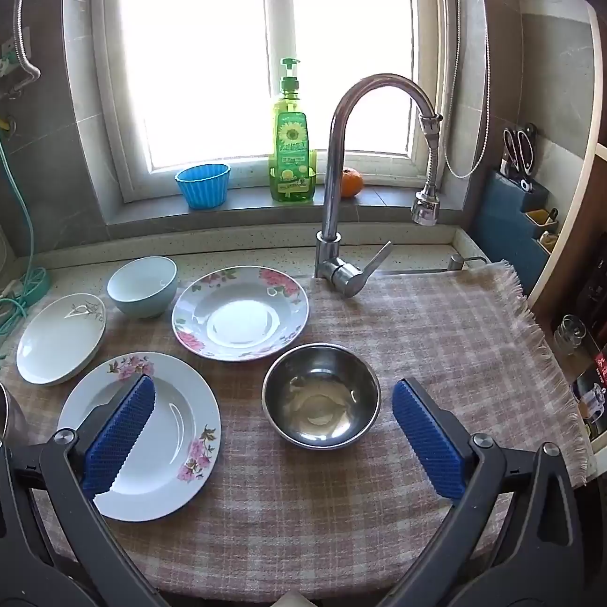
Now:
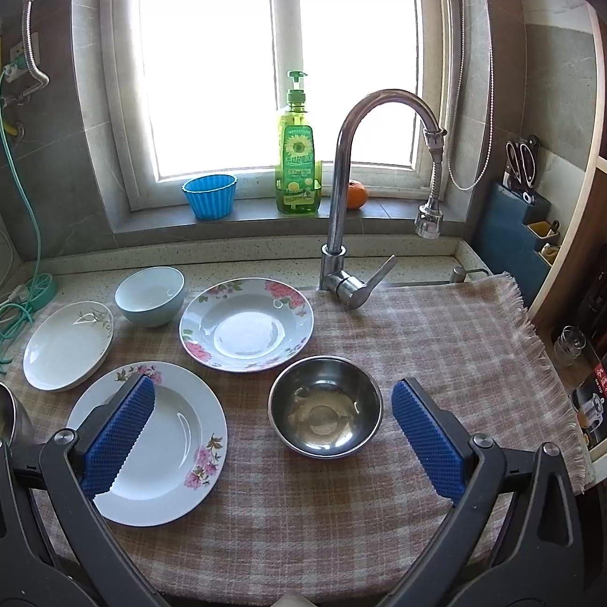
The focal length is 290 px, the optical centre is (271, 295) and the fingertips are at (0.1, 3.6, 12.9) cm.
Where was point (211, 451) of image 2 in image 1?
[204, 443]
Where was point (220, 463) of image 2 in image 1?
[213, 455]
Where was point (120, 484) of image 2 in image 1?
[117, 481]
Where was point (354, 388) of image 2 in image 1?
[351, 377]
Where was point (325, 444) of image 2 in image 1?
[321, 434]
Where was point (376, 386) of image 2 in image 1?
[373, 375]
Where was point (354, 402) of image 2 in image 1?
[351, 391]
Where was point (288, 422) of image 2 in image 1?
[283, 413]
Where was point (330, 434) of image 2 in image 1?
[327, 424]
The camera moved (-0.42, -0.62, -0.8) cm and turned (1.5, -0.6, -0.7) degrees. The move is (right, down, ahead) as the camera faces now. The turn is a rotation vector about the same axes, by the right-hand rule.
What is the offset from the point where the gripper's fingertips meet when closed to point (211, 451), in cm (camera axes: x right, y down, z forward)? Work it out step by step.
Same point in image 1: (204, 443)
Lens distortion: too large to triangulate
Estimated depth ~ 25.4 cm
Right of the camera ~ -5.9 cm
Down from the camera ~ 15.7 cm
Offset = (right, down, depth) - fingertips = (-5.9, 15.7, 25.4) - (0.1, 3.6, 12.9) = (-6.0, 12.1, 12.5) cm
Between the fingers? no
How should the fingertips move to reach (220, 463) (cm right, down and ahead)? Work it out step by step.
Same point in image 1: (213, 455)
Lens distortion: too large to triangulate
Estimated depth ~ 24.2 cm
Right of the camera ~ -4.9 cm
Down from the camera ~ 16.2 cm
Offset = (right, down, depth) - fingertips = (-4.9, 16.2, 24.2) - (0.1, 3.6, 12.9) = (-5.0, 12.6, 11.3) cm
Between the fingers? no
